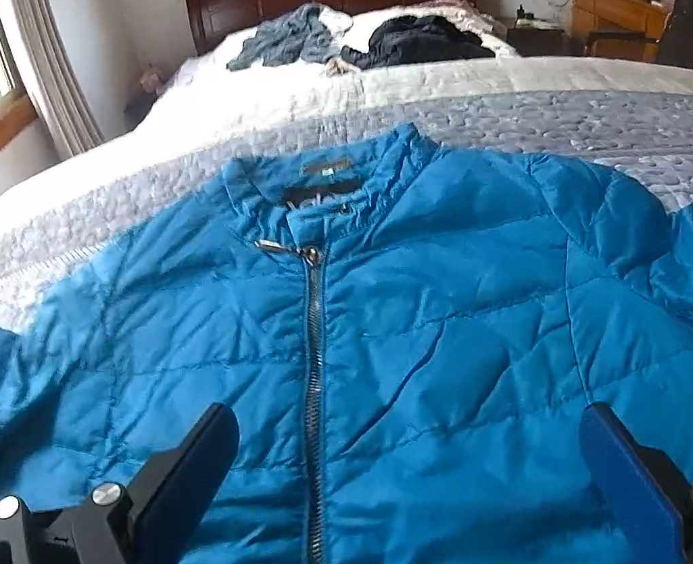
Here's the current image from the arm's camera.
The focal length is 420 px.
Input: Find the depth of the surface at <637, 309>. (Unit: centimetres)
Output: Roughly 18 cm from the viewpoint.
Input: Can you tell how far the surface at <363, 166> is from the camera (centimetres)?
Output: Maybe 34 cm.
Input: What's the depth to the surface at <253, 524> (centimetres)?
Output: About 15 cm from the camera.
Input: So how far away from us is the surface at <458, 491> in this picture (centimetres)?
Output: The depth is 15 cm.
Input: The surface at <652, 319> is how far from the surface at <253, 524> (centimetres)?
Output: Around 22 cm.
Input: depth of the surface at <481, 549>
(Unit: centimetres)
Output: 12 cm or so.
